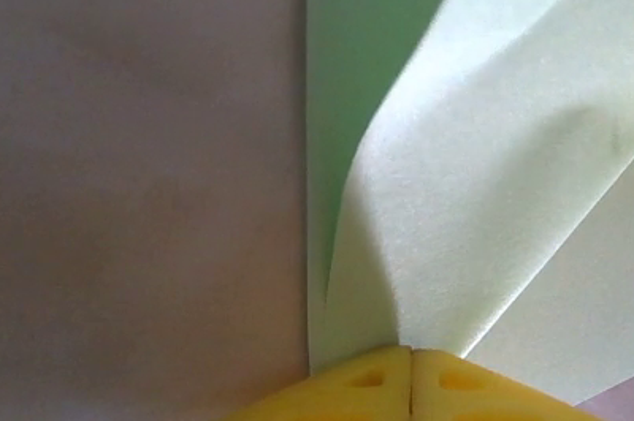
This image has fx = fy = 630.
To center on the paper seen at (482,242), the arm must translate right.
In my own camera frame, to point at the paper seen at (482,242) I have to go up.
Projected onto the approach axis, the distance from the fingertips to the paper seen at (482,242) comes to 0.4 inches.
